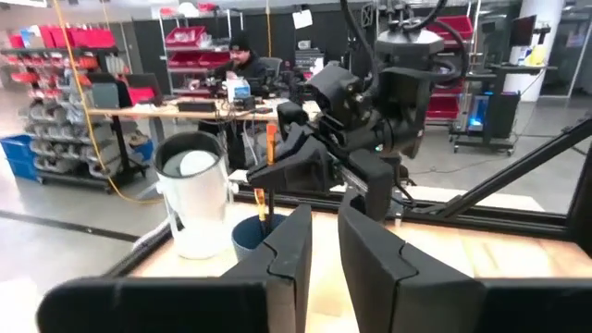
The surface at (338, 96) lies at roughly 27.1 centimeters from the camera.
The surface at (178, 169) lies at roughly 47.0 centimeters from the camera.
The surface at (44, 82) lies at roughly 254.3 centimeters from the camera.
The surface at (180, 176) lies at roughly 43.3 centimeters from the camera.
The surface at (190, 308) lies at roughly 3.5 centimeters from the camera.
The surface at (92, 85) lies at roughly 227.7 centimeters from the camera.
